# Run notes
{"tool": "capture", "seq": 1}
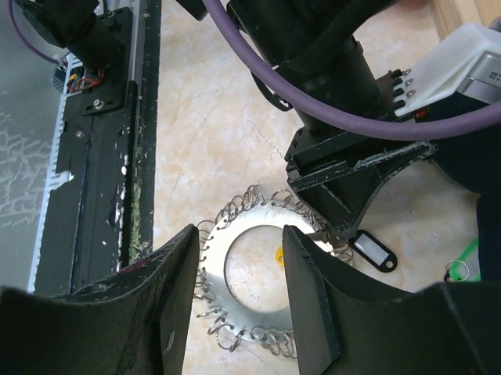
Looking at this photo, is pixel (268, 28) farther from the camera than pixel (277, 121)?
no
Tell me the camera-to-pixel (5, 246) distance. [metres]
0.402
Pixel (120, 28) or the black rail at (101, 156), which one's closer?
black rail at (101, 156)
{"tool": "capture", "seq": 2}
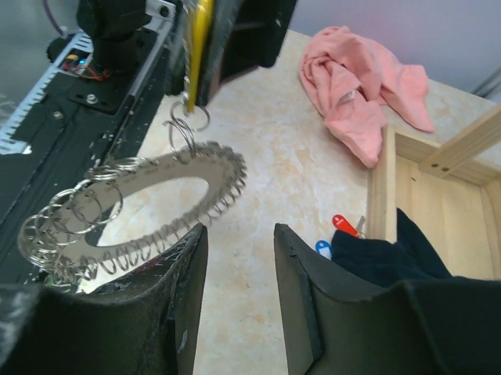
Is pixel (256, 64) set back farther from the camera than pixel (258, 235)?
no
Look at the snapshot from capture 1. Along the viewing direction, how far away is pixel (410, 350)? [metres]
0.043
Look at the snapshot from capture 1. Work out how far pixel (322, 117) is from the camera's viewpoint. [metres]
0.154
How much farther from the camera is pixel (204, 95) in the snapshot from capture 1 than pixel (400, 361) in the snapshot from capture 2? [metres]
0.368
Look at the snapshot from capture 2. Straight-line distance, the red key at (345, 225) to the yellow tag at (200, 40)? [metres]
0.397
